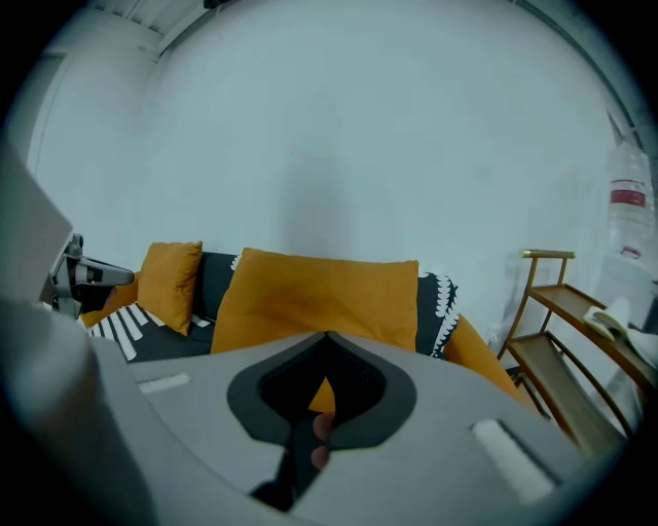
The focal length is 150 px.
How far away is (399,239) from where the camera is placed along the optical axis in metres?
0.451

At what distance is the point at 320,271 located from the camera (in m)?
0.361

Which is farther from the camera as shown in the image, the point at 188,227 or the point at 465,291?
the point at 188,227

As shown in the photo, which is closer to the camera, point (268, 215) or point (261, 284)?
point (261, 284)

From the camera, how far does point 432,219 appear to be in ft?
1.378

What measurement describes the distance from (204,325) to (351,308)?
63.9 centimetres

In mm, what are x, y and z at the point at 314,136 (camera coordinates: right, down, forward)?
(-54, -400, 431)

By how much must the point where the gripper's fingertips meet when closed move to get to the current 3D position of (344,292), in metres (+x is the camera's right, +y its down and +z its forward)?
(0.037, 0.018, 0.216)

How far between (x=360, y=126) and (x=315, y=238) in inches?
15.40

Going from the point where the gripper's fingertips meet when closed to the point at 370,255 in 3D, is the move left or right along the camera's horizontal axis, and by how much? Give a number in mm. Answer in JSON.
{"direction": "right", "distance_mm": 130}

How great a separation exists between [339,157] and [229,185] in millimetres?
449

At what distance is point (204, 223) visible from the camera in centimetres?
59.9

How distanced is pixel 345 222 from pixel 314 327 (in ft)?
1.031

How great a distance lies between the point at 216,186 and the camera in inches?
21.55

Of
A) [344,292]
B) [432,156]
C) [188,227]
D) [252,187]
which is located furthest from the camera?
[188,227]

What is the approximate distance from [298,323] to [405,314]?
8.98 inches

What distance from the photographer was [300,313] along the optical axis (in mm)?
319

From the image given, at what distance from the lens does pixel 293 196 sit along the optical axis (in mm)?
488

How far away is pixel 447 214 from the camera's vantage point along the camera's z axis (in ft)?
1.325

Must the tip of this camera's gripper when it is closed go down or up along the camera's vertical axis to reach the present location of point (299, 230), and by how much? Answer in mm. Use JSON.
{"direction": "up", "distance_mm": 145}

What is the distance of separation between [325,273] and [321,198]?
0.253 metres

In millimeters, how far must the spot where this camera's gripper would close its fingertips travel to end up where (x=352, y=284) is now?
233

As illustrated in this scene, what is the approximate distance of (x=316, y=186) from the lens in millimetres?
467

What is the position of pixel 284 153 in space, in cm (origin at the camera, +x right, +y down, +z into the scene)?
(-15.8, -35.8, 46.1)

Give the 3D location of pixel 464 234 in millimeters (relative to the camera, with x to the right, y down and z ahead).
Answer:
(425, -76, 404)

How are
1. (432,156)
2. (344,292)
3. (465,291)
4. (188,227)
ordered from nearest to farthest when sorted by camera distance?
(344,292) < (432,156) < (465,291) < (188,227)
